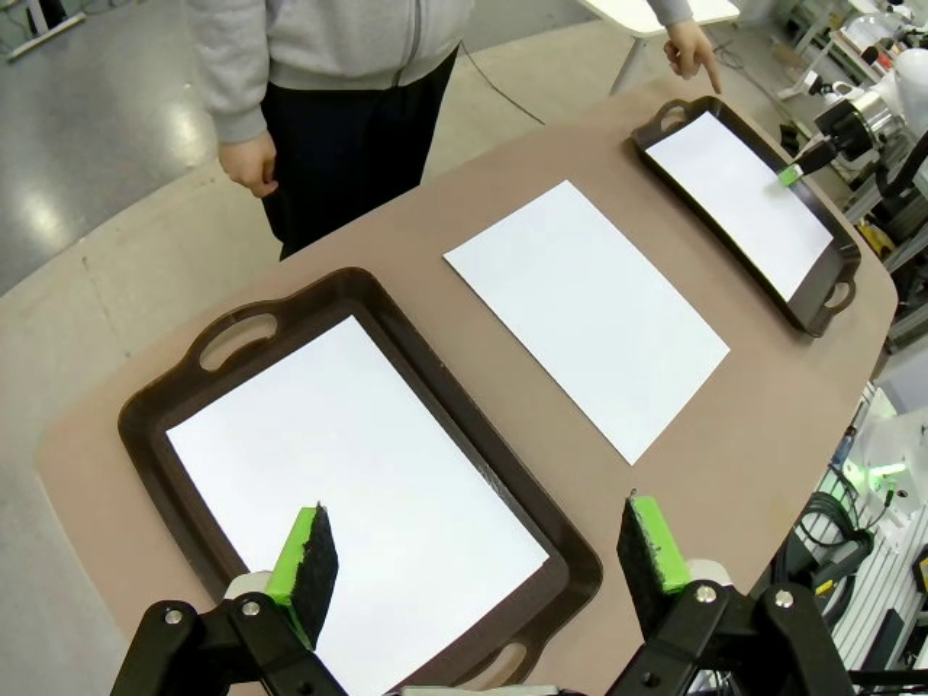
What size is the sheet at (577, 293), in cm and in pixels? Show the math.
Real span: about 29.2 cm
Endpoints: (509, 217), (681, 408)
Span in the image = sqrt((681 - 509)^2 + (408 - 217)^2) = 257 px
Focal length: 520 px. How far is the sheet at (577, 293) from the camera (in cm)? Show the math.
Depth = focal length * real span / span in the image = 520 * 29.2 / 257 = 59.1 cm
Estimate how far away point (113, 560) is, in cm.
37.5
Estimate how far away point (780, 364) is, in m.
0.599
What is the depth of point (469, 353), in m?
0.519
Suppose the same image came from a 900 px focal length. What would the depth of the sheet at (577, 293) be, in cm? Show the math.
Depth = focal length * real span / span in the image = 900 * 29.2 / 257 = 102.3 cm
